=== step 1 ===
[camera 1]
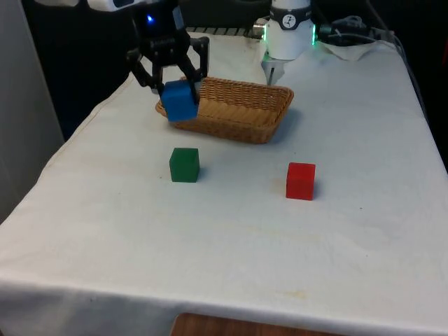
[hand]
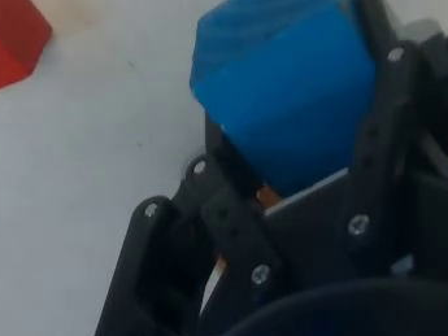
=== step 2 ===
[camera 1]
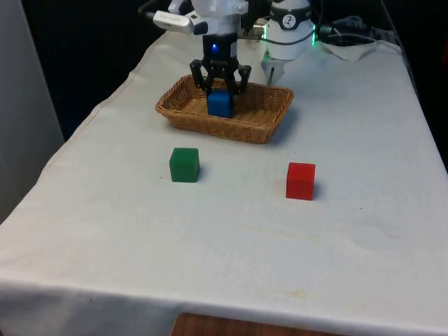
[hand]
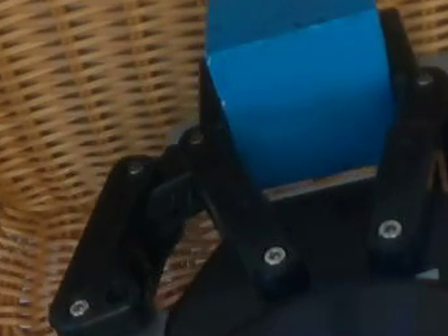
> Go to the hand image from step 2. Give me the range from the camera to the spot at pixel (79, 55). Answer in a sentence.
The estimated depth of the spot at pixel (79, 55) from the camera is 28.4 centimetres.
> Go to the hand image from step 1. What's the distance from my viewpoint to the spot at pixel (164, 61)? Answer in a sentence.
The spot at pixel (164, 61) is at a depth of 48.4 centimetres.
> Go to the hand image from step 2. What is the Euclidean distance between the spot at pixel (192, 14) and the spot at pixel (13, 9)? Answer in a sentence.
The direct distance between the spot at pixel (192, 14) and the spot at pixel (13, 9) works out to 6.2 centimetres.
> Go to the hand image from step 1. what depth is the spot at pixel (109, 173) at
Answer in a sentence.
The camera sees the spot at pixel (109, 173) at a depth of 56.1 centimetres.
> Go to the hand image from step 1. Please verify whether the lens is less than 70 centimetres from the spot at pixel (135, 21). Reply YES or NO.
YES
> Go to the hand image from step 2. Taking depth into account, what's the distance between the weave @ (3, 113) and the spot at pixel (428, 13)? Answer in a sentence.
The distance separating the weave @ (3, 113) and the spot at pixel (428, 13) is roughly 15.9 centimetres.
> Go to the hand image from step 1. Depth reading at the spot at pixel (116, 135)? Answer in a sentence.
Along the camera's viewing axis, the spot at pixel (116, 135) is 53.3 centimetres out.
